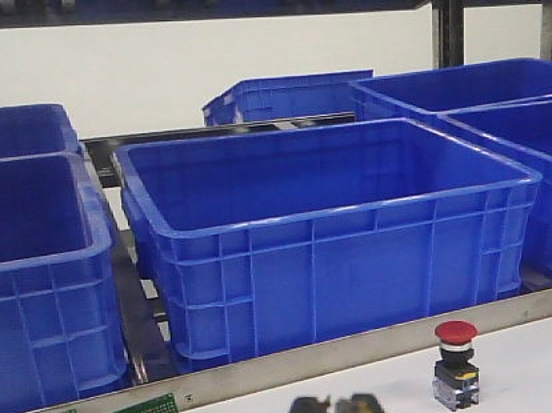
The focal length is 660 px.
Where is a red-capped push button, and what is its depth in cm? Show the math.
Location: (456, 332)
Edge pixels: (435, 333), (478, 333)
Size in the image = 478 - 435 = 43 px
Real size ≈ 3.7 cm
Depth = focal length * real size / size in the image = 660 * 3.7 / 43 = 56.8 cm
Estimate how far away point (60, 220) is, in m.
0.79
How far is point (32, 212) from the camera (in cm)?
78.0
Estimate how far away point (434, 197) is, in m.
0.65
